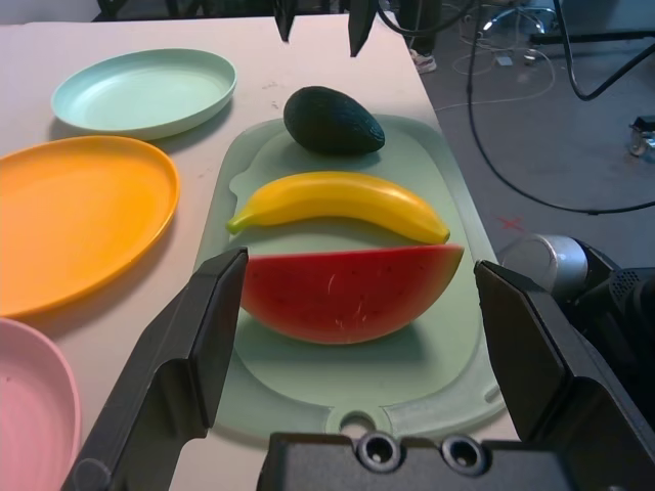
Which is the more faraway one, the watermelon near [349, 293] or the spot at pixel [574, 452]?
the watermelon near [349, 293]
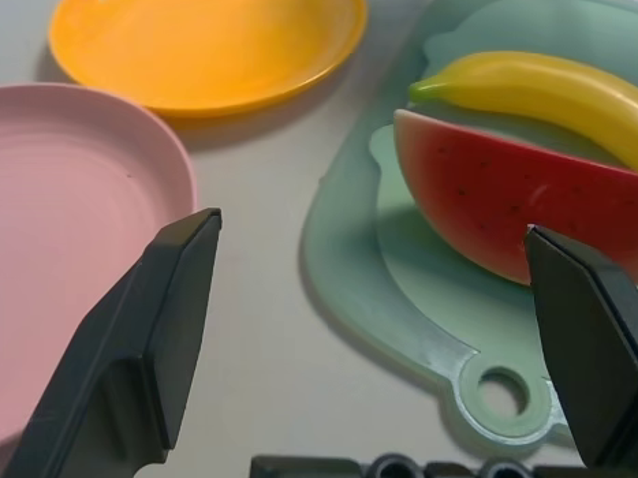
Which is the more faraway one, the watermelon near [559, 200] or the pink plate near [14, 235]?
the pink plate
